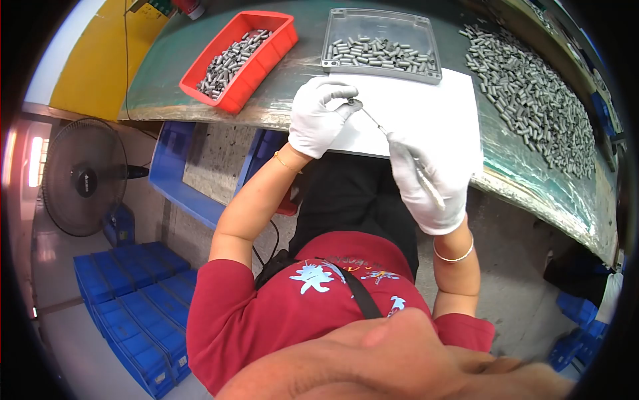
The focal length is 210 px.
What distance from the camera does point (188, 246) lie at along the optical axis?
61.23 inches

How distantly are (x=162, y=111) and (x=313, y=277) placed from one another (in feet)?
2.136

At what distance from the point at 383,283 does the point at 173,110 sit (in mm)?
663

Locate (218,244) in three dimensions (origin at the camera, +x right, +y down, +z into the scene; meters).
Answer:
(-0.161, 0.065, 0.289)

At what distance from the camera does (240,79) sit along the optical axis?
0.305 meters

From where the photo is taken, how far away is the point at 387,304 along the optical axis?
219mm

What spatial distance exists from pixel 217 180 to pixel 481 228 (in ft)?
5.111

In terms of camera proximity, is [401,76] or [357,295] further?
[401,76]

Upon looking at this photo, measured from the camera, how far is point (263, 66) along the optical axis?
330 mm

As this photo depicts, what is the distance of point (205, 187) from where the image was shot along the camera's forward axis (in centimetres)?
81.2

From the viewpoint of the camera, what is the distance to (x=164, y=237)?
65.04 inches

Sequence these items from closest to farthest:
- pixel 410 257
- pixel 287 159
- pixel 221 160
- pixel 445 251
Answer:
pixel 445 251, pixel 287 159, pixel 410 257, pixel 221 160

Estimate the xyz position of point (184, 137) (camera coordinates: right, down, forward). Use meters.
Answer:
(-0.645, -0.312, 0.771)

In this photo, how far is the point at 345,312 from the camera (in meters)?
0.211

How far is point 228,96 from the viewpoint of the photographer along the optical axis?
0.308 meters

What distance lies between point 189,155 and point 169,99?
455 millimetres

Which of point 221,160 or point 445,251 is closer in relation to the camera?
point 445,251

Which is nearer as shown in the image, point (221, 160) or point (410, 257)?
point (410, 257)

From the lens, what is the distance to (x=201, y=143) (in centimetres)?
84.4

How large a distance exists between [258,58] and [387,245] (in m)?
0.446

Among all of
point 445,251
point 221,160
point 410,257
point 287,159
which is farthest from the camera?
point 221,160

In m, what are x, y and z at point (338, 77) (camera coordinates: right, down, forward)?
(0.032, -0.235, 0.330)

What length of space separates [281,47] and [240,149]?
1.695ft
